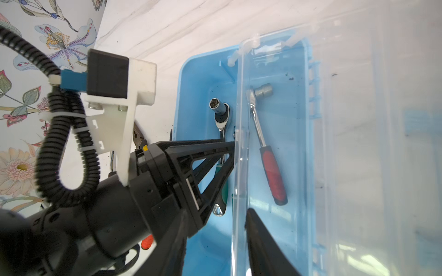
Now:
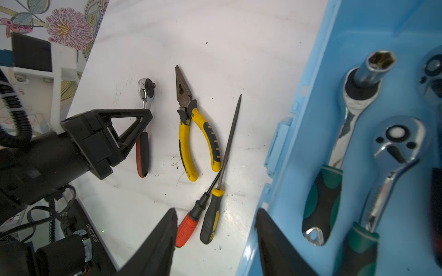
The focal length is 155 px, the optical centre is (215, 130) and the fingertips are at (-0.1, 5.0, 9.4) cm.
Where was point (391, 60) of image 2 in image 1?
[218, 101]
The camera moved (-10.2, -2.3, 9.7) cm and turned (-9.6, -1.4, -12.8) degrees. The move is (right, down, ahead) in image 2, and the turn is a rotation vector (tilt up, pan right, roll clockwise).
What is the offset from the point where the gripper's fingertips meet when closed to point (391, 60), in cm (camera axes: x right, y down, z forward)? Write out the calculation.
In image 1: (218, 101)
Lens distortion: small
With the camera's turn undone = (218, 101) rotated by (9.6, 1.4, 12.8) degrees = (232, 75)
Disparity in x = 232 - 391 = -159 px
Pixels from centre = 232 - 215 = 17 px
Depth = (focal length * move right - pixels from centre * move ahead) / disparity = (155 * (-10.2) - 17 * 9.7) / (-159) = (-1581 - 164.9) / (-159) = -1745.9 / (-159) = 11.0 cm
Right of the camera: about 12.6 cm
Down from the camera: about -4.6 cm
Offset = (right, down, depth) - fingertips = (12.6, -4.6, 11.0) - (-0.1, 5.0, 9.4) = (12.7, -9.6, 1.6) cm
If I closed now, would that point be between the fingertips? no
